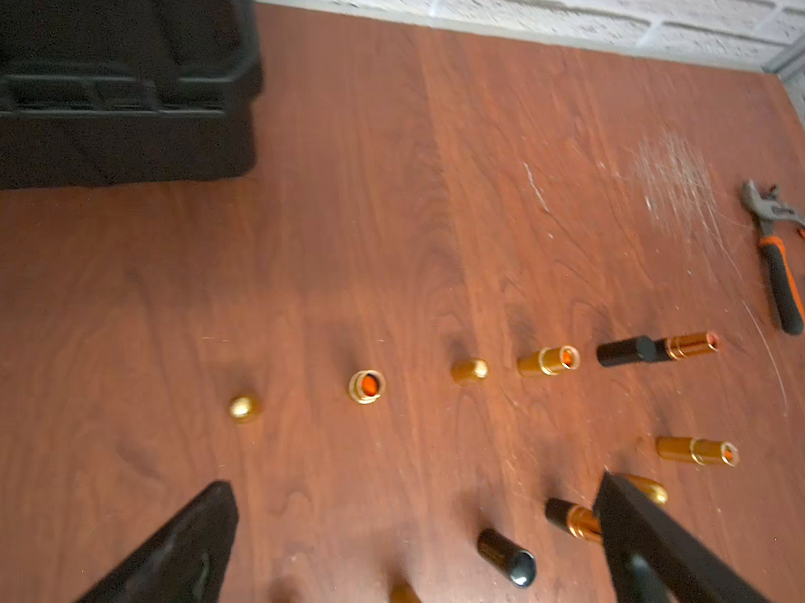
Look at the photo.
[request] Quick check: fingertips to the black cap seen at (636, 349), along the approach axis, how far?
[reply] 7.6 in
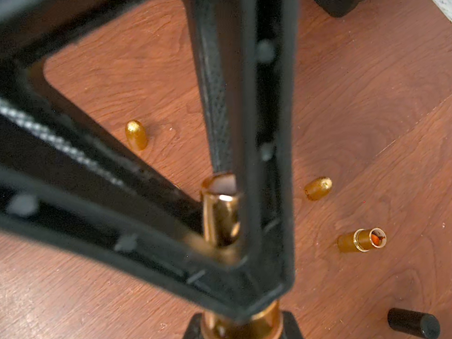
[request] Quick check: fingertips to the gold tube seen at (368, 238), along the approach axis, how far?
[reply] 6.3 in
